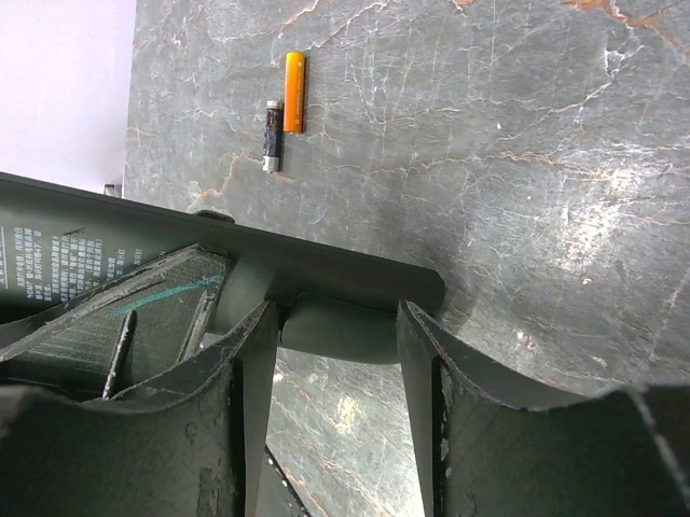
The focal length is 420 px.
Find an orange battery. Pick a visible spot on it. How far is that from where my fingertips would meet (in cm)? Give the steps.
Where the fingertips would meet: at (336, 310), depth ~ 14.9 cm
Orange battery: at (295, 61), depth ~ 23.1 cm
Forward = object depth - fingertip depth = 23.1 - 14.9 = 8.2 cm
Right of the fingertips ~ -2.4 cm
Down from the fingertips ~ -12.7 cm
Distance = sqrt(forward**2 + right**2 + down**2) = sqrt(8.2**2 + (-2.4)**2 + (-12.7)**2) = 15.3 cm
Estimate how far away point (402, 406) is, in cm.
20.0
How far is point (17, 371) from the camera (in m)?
0.14
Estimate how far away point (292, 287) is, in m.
0.14
